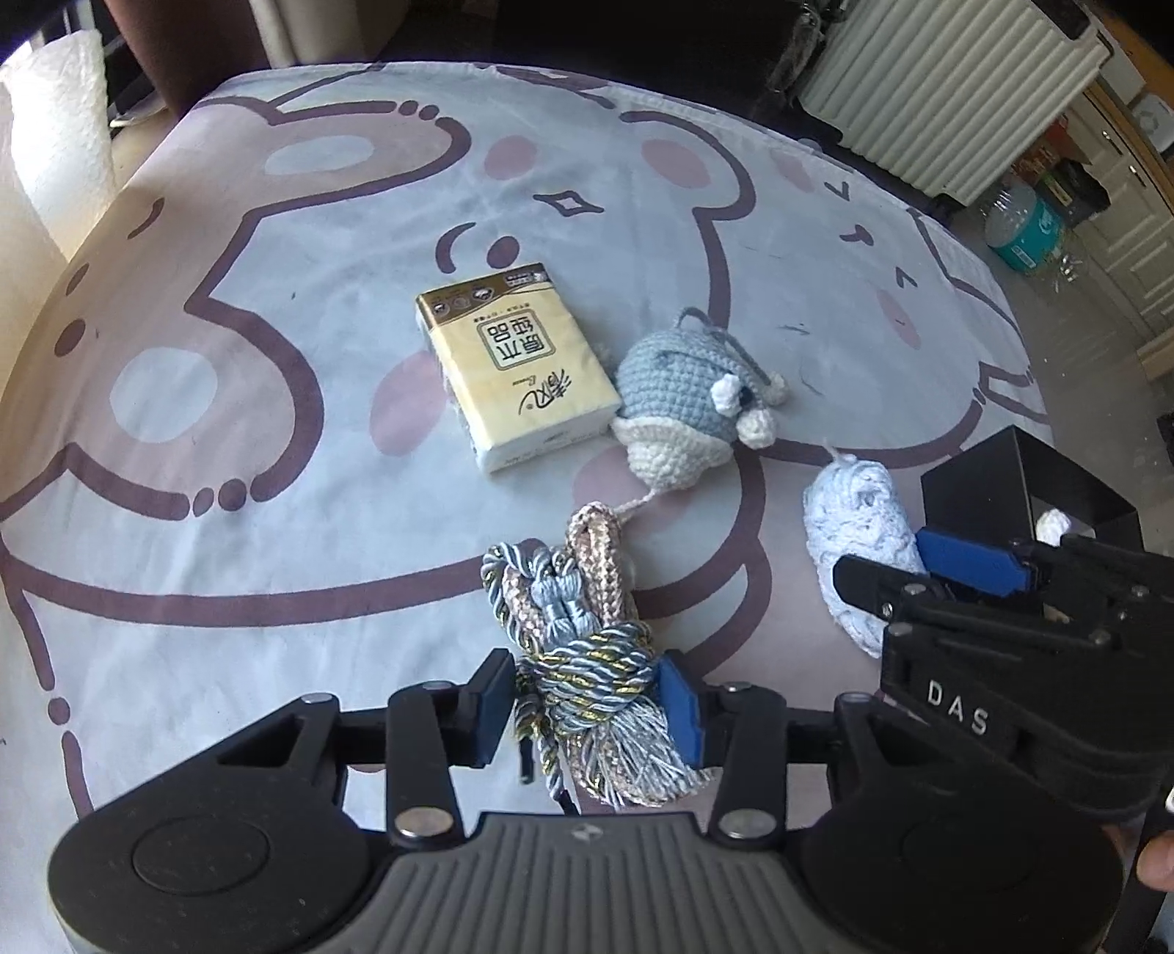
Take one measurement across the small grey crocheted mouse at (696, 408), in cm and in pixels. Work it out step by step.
Actual size ≈ 5.4 cm
Edges: (647, 337), (730, 458)
Size in pixels = √((730 − 647)² + (458 − 337)²) = 147 px
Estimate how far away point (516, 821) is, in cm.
6.1
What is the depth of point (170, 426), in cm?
17.7
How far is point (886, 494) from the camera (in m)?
0.191
